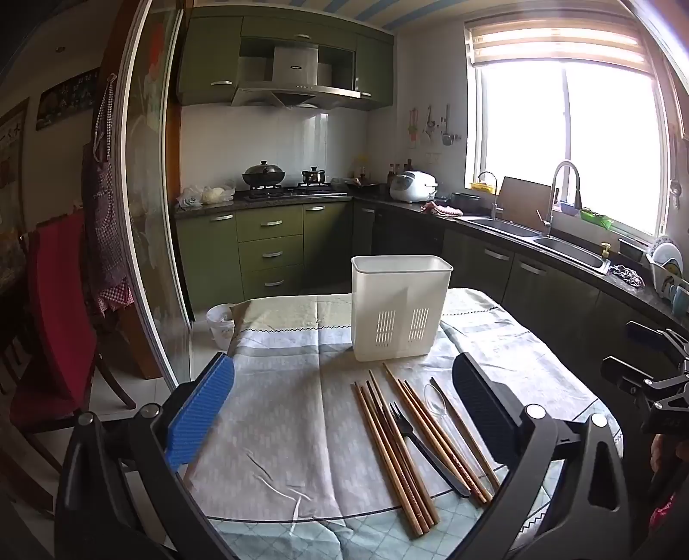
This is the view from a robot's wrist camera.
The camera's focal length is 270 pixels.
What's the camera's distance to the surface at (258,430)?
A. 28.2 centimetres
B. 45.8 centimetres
A
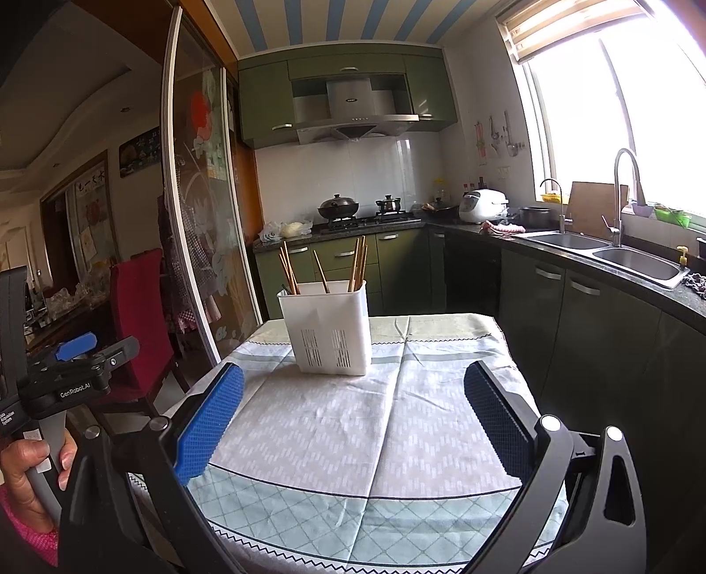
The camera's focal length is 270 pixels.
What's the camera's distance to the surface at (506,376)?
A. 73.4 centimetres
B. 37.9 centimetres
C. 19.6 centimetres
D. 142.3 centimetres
B
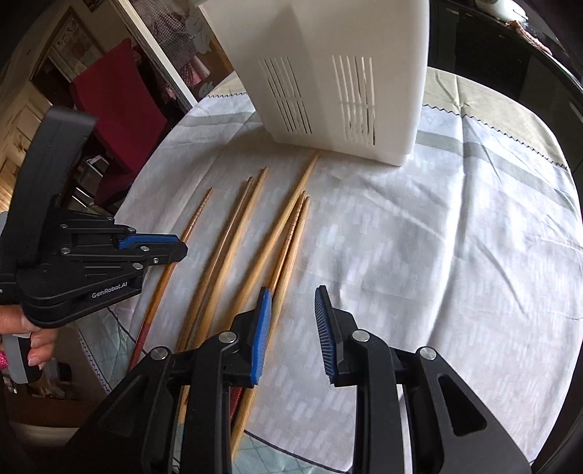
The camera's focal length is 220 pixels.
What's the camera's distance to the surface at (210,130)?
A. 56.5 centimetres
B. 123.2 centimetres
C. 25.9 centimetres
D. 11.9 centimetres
C
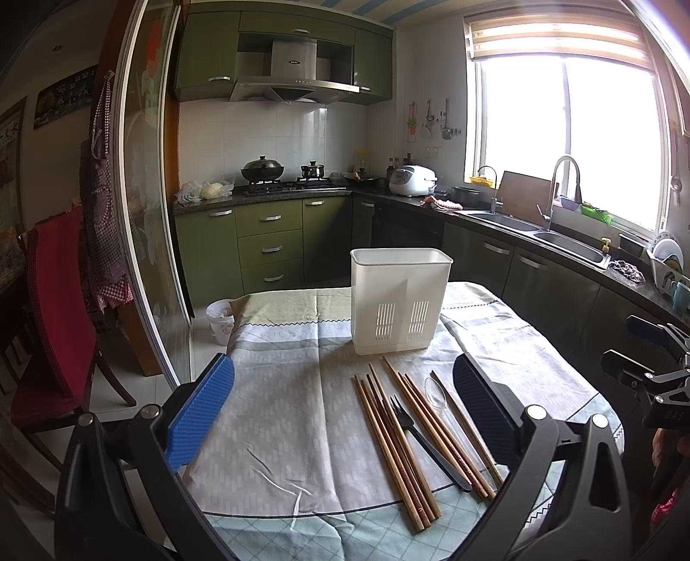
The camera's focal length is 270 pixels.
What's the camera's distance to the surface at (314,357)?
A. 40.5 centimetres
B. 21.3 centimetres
A
